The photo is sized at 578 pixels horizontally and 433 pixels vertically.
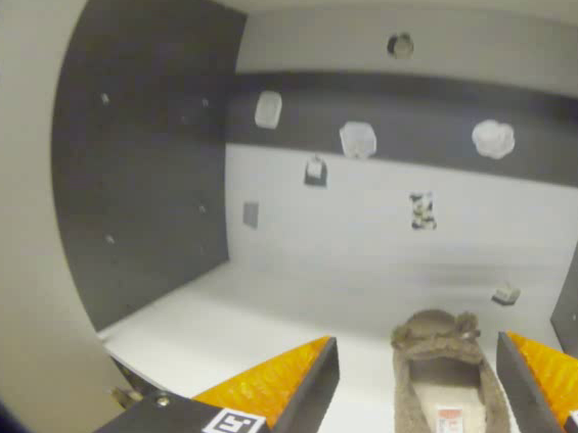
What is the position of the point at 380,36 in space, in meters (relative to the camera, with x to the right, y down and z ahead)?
(0.093, -0.256, 0.345)

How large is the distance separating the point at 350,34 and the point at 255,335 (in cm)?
43.1

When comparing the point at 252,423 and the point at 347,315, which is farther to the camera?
the point at 347,315

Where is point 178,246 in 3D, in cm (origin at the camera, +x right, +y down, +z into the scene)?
(-16.0, 4.7, 44.9)

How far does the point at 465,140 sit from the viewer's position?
32.6cm

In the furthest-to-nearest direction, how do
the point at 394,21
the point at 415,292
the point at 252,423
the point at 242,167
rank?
the point at 242,167 > the point at 415,292 > the point at 394,21 > the point at 252,423

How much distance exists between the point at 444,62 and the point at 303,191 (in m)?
0.262

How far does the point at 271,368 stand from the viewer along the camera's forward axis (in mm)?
124

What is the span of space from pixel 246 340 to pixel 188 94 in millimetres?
343

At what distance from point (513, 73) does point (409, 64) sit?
12.5cm

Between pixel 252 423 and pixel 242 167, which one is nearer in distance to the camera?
pixel 252 423

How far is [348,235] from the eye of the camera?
1.424 feet

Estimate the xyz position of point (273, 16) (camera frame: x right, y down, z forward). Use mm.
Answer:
(-54, -327, 411)

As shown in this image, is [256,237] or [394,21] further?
[256,237]

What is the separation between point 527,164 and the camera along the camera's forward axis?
0.296 meters

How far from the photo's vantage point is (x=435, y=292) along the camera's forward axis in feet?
1.296

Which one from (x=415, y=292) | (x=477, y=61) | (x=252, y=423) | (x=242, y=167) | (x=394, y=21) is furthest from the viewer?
(x=242, y=167)

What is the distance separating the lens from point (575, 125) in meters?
0.251

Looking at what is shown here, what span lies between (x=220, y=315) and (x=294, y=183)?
0.220 m

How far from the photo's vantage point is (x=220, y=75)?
43.7 cm

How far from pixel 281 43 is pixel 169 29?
6.66 inches

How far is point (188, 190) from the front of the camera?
449 millimetres

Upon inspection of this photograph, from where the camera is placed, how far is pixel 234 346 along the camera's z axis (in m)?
0.336
